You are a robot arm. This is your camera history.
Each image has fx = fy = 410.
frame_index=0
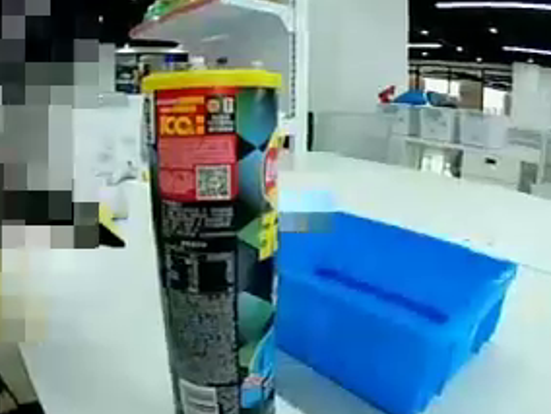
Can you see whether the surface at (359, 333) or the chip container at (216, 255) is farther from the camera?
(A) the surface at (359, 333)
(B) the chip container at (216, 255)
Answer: A
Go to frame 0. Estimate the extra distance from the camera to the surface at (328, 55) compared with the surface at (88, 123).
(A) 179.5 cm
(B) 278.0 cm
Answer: A
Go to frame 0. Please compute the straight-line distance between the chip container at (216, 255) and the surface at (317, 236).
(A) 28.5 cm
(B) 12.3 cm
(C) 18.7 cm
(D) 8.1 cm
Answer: A
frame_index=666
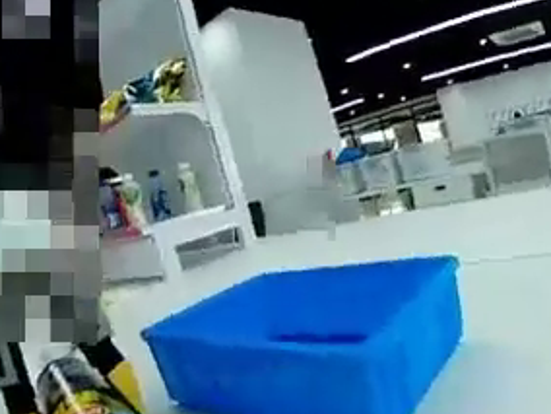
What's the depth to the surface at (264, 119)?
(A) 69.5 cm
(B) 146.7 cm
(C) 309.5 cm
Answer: C
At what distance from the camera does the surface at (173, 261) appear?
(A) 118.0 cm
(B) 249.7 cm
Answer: A
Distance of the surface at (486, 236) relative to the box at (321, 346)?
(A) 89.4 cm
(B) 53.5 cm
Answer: B
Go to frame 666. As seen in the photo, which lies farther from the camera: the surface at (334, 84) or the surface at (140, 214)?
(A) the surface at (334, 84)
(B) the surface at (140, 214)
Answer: A
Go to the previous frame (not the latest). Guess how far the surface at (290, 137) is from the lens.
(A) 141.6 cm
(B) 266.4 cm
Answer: A
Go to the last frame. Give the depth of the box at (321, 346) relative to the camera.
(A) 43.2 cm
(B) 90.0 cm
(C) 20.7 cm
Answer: C
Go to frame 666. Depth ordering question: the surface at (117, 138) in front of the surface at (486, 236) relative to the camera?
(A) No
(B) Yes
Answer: A
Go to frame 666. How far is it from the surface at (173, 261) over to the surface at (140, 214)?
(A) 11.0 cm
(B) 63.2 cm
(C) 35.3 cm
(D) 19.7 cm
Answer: D
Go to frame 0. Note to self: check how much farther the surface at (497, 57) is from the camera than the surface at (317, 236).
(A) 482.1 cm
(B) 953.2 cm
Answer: A
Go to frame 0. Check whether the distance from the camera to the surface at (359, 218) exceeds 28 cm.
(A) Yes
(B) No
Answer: A
